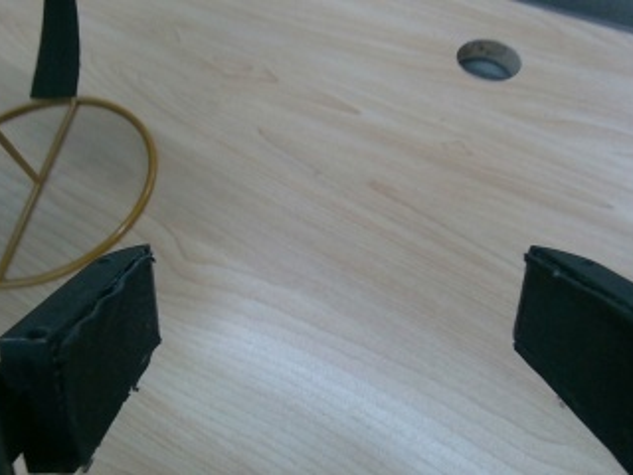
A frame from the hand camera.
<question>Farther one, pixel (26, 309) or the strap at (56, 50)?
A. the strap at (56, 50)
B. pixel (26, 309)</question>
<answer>B</answer>
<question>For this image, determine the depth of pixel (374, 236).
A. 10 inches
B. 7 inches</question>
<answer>A</answer>
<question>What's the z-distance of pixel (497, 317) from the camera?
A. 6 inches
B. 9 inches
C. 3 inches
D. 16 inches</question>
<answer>B</answer>
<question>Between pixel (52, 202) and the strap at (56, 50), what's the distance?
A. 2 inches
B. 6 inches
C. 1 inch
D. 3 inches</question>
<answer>B</answer>
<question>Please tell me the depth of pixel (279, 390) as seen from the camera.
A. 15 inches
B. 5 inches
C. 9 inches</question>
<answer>C</answer>
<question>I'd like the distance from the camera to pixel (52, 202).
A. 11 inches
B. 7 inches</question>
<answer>A</answer>
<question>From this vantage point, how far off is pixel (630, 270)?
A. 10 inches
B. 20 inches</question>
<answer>A</answer>
